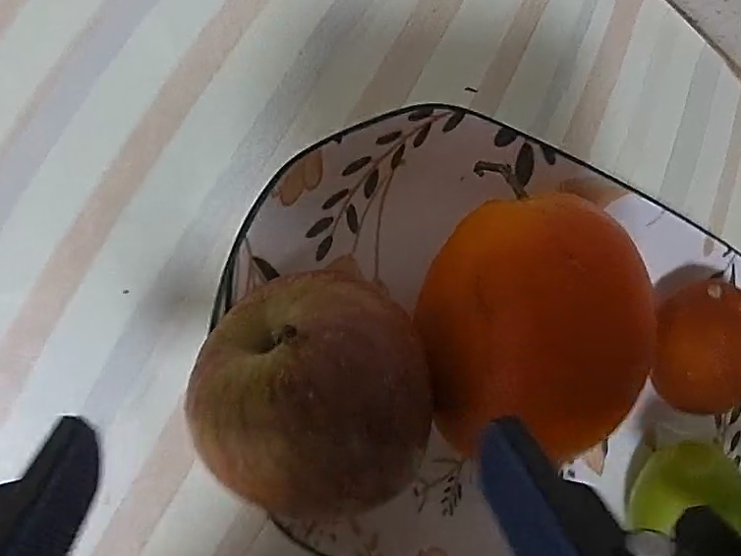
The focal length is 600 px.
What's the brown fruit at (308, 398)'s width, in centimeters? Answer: 6.0 centimeters
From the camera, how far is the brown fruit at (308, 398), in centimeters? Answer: 13.0 centimeters
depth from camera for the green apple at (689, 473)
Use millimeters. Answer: 185 millimeters
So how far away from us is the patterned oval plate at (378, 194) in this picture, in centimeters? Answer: 20.5 centimeters
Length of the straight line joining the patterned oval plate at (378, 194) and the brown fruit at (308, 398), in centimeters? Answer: 9.6 centimeters
